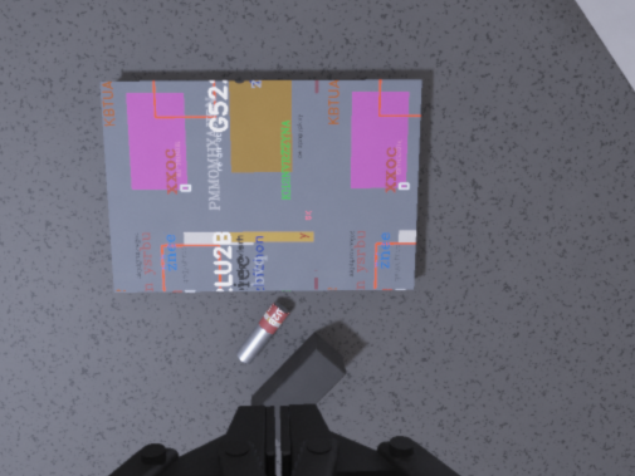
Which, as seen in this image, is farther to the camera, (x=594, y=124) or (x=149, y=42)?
(x=594, y=124)

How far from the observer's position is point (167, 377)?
46.3 centimetres

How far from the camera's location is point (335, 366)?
17.01 inches

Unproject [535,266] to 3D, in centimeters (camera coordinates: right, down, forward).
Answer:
(16.5, 2.2, 46.0)

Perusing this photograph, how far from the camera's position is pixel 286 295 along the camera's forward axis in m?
0.454

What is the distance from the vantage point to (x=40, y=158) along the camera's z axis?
0.420 meters

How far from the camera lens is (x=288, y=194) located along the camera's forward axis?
416 millimetres

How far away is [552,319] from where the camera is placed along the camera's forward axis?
47.1cm

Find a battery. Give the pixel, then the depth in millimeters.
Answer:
(262,333), 444 millimeters

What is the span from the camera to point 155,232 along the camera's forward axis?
1.367ft

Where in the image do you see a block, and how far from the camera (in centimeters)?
(302, 378), 43.3 centimeters

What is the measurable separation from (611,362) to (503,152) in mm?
192

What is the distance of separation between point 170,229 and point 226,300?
74 millimetres

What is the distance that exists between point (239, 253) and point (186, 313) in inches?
2.78

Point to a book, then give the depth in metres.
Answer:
(262, 185), 0.414 metres

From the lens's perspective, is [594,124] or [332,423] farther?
[332,423]

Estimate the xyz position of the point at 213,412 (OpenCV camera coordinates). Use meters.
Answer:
(-0.083, 0.139, 0.471)

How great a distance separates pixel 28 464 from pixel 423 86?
16.82 inches

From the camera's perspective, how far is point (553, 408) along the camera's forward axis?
0.488 metres
